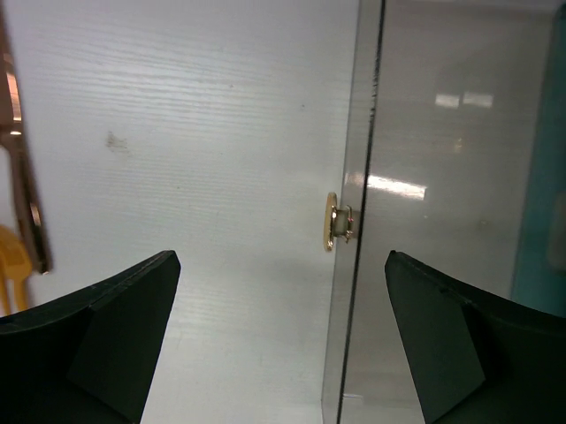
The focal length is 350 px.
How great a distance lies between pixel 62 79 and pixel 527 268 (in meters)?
0.379

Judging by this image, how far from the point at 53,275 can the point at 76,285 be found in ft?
0.064

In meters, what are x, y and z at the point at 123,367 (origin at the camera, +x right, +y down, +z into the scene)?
(-0.046, 0.046, 0.101)

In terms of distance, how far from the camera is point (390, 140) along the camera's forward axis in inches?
10.10

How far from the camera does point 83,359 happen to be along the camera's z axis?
0.081m

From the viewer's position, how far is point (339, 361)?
0.284 metres

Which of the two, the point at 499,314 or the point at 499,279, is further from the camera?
the point at 499,279

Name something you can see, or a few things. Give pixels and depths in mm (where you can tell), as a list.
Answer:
- clear box [442, 177]
- copper-coloured knife [22, 177]: 256 mm
- gold knob [331, 223]: 265 mm

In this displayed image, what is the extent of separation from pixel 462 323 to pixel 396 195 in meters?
0.187

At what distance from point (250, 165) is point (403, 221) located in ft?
0.406

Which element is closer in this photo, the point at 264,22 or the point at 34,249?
the point at 264,22

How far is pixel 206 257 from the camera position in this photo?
0.269 meters

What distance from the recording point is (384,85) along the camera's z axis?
25.0cm

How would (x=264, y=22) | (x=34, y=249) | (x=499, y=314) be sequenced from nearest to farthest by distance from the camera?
(x=499, y=314)
(x=264, y=22)
(x=34, y=249)

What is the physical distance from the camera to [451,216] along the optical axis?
0.872ft

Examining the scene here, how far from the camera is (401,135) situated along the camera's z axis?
25.6 centimetres

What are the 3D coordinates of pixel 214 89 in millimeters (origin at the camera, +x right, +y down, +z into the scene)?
(-47, -87, 250)

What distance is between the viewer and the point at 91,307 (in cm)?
8.5
